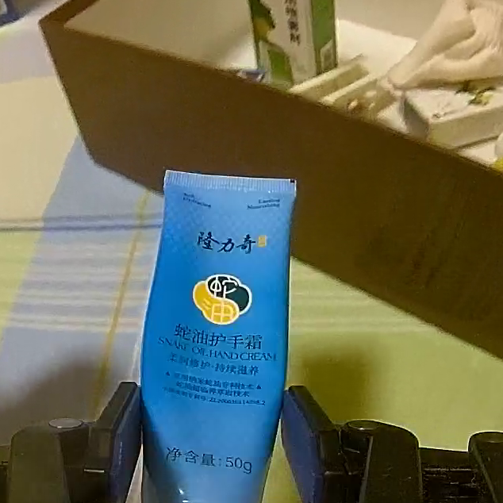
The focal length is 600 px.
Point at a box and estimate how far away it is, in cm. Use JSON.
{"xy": [413, 216], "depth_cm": 24.7}
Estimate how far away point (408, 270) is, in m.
0.278
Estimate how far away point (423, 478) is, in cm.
8.4
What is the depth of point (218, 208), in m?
0.179
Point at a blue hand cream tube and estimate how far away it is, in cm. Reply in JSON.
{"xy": [219, 320], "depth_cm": 15.6}
